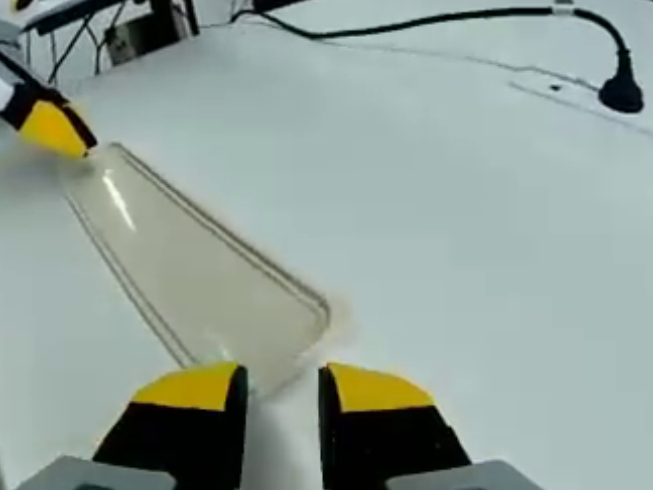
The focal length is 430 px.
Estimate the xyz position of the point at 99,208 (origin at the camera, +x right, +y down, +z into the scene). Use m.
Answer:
(-0.138, -0.019, 0.233)

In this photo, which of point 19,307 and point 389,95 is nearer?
point 19,307

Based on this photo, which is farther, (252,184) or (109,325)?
(252,184)

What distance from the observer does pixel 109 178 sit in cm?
25.9

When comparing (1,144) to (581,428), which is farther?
(1,144)

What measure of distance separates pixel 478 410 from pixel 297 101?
258mm

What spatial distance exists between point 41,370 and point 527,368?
0.619 feet

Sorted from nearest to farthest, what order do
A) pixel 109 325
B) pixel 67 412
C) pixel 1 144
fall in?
pixel 67 412, pixel 109 325, pixel 1 144

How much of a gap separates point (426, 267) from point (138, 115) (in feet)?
0.951

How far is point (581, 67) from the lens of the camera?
1.000 ft

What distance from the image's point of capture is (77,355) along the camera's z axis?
0.153 meters

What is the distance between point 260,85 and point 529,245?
0.875 feet

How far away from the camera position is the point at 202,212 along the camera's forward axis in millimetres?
214

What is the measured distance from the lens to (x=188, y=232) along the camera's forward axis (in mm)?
207

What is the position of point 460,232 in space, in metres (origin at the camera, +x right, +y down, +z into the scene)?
(0.060, -0.004, 0.184)

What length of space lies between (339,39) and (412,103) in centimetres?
19.2

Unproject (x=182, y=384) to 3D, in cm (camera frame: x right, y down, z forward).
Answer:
(-3.4, 3.5, 9.6)

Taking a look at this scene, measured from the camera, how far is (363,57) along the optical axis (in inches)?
14.64

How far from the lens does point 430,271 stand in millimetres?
171

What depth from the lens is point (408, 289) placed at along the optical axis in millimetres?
165

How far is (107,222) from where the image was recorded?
0.727 ft

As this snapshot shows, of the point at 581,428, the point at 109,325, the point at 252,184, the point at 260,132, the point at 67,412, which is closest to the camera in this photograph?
the point at 581,428

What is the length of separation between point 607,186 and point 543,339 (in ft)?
0.357
